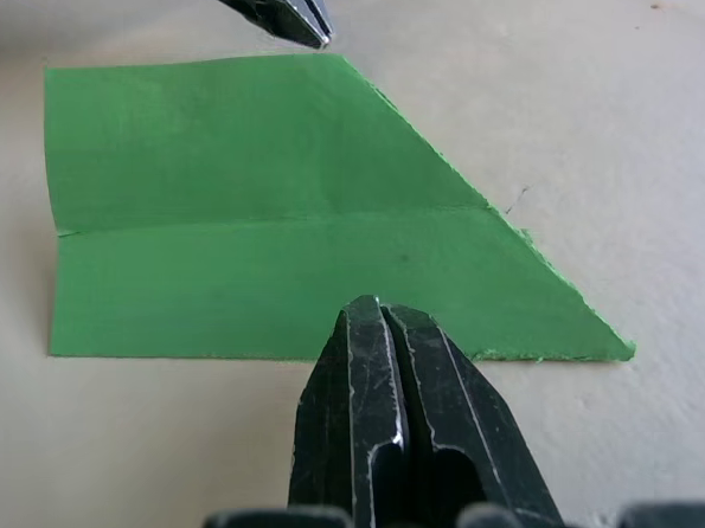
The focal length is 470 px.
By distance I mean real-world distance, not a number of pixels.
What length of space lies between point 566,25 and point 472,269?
5.15 inches

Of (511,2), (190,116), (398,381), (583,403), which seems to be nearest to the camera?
(398,381)

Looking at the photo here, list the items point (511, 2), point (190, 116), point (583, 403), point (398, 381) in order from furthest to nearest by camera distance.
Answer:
point (511, 2)
point (190, 116)
point (583, 403)
point (398, 381)

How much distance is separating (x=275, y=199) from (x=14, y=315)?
7.9 centimetres

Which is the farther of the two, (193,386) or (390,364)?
(193,386)

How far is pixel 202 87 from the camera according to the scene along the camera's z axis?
0.444 feet

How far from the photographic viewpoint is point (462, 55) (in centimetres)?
17.8

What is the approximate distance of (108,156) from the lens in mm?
136

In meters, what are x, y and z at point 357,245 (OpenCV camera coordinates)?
(0.001, -0.005, 0.126)

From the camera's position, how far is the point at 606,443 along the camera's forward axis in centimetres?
9.7

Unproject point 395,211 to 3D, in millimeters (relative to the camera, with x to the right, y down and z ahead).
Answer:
(12, -15, 130)

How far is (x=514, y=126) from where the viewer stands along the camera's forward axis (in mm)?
153

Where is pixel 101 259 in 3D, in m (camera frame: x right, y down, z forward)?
(-0.070, -0.001, 0.129)

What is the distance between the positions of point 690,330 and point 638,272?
0.018 meters

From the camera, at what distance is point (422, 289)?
4.63 inches

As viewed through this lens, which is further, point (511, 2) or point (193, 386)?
point (511, 2)

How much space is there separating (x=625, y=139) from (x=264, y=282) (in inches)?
4.82

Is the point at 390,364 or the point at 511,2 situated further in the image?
the point at 511,2

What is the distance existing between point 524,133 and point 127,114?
0.124 m

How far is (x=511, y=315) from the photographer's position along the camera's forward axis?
4.38 inches

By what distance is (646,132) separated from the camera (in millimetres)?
149

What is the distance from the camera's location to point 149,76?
0.453 feet

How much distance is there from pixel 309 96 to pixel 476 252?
68mm
